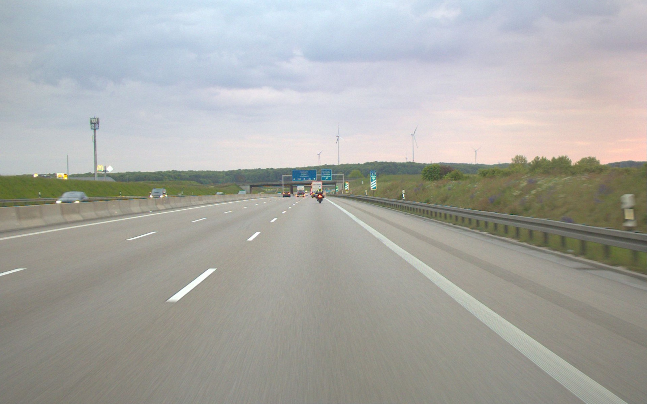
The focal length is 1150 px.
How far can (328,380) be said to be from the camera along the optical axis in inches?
359

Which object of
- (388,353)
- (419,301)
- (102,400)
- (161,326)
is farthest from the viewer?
(419,301)

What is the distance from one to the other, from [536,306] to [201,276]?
6674 millimetres

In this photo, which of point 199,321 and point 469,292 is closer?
point 199,321

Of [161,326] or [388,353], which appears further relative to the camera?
[161,326]

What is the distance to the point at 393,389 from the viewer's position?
8.80 meters

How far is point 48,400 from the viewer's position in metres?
8.21

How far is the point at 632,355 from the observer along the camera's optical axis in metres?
10.4

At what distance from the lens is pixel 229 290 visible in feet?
55.3

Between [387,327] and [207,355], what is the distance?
108 inches

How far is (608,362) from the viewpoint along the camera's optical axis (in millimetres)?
10104

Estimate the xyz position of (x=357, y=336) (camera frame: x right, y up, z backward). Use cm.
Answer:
(37, -139, -1164)

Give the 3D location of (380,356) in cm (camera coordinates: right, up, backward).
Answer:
(53, -143, -1044)

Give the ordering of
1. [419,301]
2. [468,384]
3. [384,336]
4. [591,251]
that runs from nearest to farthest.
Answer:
[468,384]
[384,336]
[419,301]
[591,251]

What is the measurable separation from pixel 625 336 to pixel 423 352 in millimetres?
2499

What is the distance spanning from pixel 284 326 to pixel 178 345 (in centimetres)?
199

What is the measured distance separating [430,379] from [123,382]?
2.41 metres

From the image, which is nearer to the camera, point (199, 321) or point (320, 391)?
point (320, 391)

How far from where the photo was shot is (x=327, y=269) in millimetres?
21174

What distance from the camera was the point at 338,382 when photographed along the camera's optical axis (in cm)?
904

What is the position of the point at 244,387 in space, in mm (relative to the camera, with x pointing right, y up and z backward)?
(-590, -1450, -8877)

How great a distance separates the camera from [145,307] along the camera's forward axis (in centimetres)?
1447

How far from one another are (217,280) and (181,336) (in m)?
6.83
